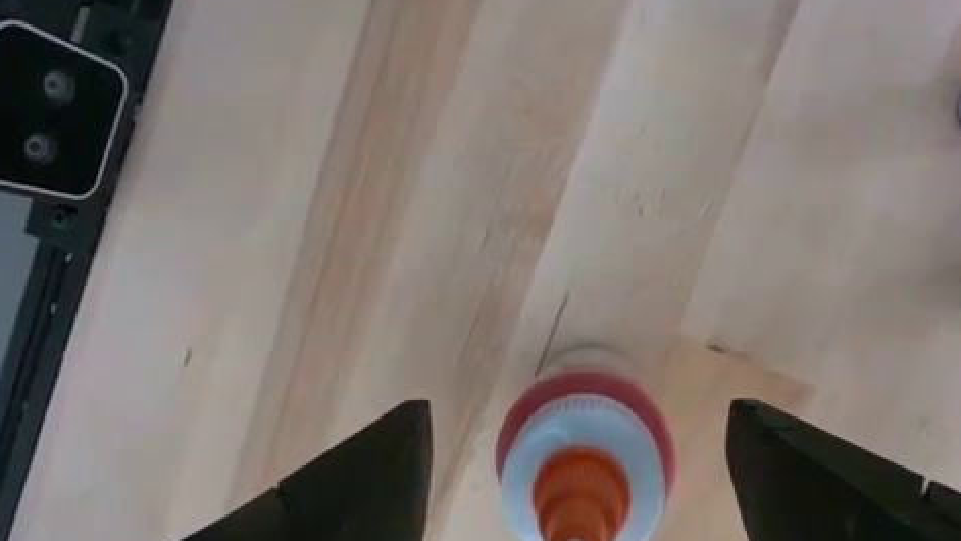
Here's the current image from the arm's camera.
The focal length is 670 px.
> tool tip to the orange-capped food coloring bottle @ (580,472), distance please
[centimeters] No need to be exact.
1 cm
